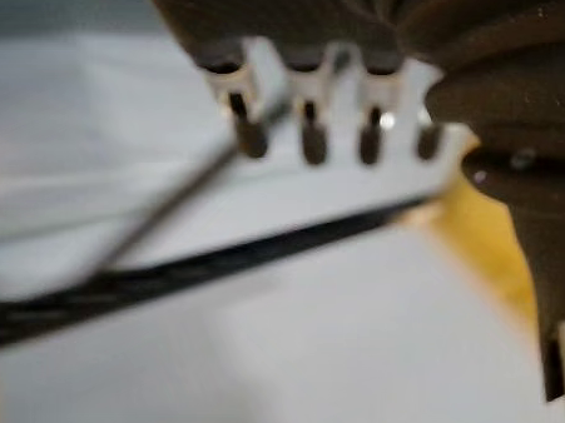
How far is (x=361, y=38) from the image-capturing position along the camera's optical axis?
93mm

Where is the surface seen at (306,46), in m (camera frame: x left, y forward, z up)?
(-0.007, 0.100, 0.042)

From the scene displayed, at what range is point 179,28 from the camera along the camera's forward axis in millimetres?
103

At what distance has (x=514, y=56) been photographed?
7.6cm

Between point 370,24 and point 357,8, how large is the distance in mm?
12

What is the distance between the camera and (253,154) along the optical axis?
0.18 metres

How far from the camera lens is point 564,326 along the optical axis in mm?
98

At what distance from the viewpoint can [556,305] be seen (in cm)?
9.6

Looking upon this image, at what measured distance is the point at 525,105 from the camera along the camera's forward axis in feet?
0.26

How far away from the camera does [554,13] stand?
69 millimetres

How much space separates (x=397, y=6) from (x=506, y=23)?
23mm

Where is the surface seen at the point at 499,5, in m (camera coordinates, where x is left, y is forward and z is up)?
(-0.041, 0.070, 0.039)

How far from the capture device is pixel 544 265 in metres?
0.09

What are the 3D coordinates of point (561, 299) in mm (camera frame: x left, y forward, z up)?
(-72, 89, -22)
